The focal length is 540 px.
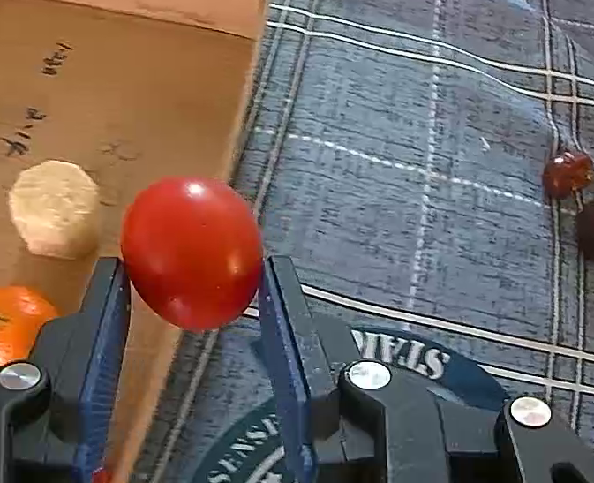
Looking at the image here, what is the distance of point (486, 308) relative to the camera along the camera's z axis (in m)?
0.221

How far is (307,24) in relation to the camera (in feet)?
0.916

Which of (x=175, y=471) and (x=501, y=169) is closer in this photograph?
(x=175, y=471)

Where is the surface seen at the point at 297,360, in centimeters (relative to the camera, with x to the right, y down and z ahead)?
(0.1, 2.0, 9.2)

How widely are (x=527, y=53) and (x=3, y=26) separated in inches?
11.73

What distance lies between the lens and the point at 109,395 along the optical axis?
0.289ft

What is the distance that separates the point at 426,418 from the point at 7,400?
0.062 m

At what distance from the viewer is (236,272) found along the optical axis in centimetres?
11.4

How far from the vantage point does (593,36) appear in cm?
30.7

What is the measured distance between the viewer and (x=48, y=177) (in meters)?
0.179

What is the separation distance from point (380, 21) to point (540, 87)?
3.93 inches

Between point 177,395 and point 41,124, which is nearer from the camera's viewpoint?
point 177,395

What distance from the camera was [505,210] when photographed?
0.243 metres

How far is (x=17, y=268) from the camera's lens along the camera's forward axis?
0.194 metres

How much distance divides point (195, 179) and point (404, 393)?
0.212 feet

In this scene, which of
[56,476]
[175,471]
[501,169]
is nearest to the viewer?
[56,476]

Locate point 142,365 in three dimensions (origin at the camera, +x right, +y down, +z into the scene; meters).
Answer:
(-0.054, 0.046, 0.188)
